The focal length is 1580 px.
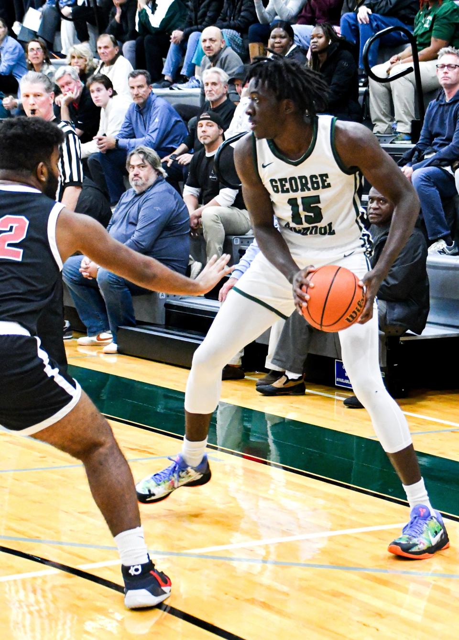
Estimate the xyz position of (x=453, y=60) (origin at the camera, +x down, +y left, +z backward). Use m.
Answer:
(-2.07, -1.79, -12.56)

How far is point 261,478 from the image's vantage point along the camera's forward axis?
7.60 metres

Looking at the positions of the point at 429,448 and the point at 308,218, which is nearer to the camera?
the point at 308,218

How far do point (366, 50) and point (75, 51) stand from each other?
4711mm

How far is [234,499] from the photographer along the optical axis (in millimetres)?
7037

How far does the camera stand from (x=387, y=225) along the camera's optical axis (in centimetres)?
1032

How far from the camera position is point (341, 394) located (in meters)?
10.8

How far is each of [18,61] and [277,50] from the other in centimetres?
667

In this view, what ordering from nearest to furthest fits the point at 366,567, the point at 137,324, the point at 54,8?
the point at 366,567, the point at 137,324, the point at 54,8

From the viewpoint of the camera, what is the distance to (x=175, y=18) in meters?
19.9

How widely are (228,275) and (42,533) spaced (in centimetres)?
740

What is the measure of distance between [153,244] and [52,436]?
26.3 feet

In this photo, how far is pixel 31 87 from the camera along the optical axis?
1040 centimetres

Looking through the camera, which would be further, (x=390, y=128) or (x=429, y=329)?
(x=390, y=128)

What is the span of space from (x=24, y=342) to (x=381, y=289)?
565 cm

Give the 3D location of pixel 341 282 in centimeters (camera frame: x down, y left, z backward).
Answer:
(-14, -42, -591)

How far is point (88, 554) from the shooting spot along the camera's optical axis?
5873 millimetres

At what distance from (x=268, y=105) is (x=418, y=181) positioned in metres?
6.31

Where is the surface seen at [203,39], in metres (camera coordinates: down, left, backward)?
(-3.01, 0.28, -16.93)

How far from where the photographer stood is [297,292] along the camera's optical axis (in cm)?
599

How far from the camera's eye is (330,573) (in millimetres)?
5639

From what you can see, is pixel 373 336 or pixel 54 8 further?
pixel 54 8

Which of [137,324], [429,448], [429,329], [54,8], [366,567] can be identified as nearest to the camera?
[366,567]
